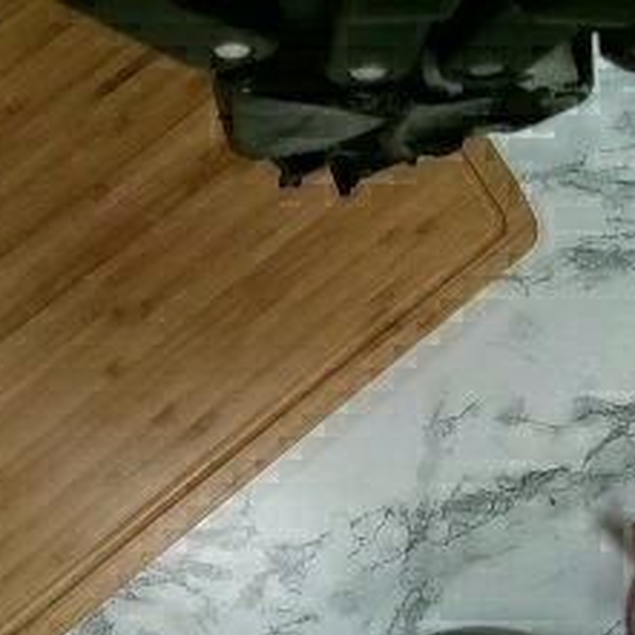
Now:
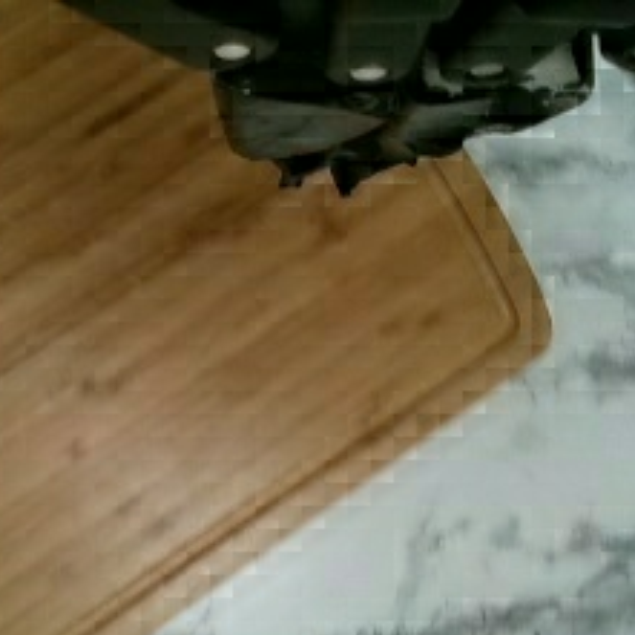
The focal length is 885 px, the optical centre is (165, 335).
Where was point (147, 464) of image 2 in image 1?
[180, 375]
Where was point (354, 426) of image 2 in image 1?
[366, 325]
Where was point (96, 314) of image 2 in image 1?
[121, 248]
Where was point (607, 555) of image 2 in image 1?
[609, 421]
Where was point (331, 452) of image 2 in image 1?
[346, 350]
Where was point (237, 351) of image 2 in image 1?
[251, 269]
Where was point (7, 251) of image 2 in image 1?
[35, 200]
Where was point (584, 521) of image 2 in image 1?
[584, 393]
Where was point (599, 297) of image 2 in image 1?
[574, 195]
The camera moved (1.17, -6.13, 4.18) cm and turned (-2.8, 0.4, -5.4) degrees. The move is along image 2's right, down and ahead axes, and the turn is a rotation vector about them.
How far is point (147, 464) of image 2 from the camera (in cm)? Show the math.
Same point in image 1: (180, 375)
Lens distortion: small
Corrected for the turn = (180, 375) rotated by (2.8, -0.4, 5.4) degrees = (172, 333)
Disparity in y = 333 - 464 = -131 px
Pixels from centre = 333 - 335 = -2 px
Depth = (focal length * move down - pixels from centre * move ahead) / disparity = (885 * (-6.13) - (-2) * 4.18) / (-131) = (-5425.05 - (-8.36)) / (-131) = -5416.69 / (-131) = 41.3 cm
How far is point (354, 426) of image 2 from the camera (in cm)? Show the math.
Same point in image 1: (366, 325)
Lens distortion: small
Corrected for the turn = (366, 325) rotated by (2.8, -0.4, 5.4) degrees = (362, 300)
Disparity in y = 300 - 426 = -126 px
Pixels from centre = 300 - 335 = -35 px
Depth = (focal length * move down - pixels from centre * move ahead) / disparity = (885 * (-6.13) - (-35) * 4.18) / (-126) = (-5425.05 - (-146.3)) / (-126) = -5278.75 / (-126) = 41.9 cm
